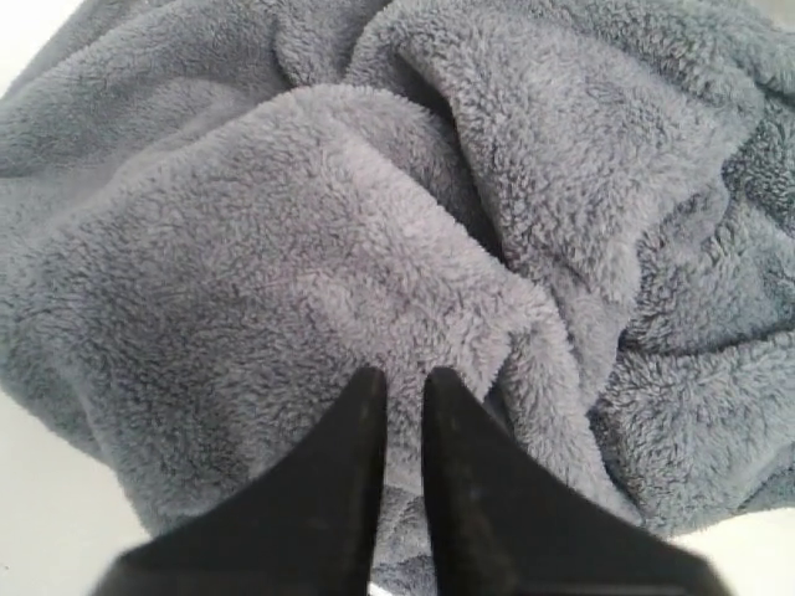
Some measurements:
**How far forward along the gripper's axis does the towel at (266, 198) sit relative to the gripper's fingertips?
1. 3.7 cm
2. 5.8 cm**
2.

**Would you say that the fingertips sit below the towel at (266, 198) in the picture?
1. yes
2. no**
1.

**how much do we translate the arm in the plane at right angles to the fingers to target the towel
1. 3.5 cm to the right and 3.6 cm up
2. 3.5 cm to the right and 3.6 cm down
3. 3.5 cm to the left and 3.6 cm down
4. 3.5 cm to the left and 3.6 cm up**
4.

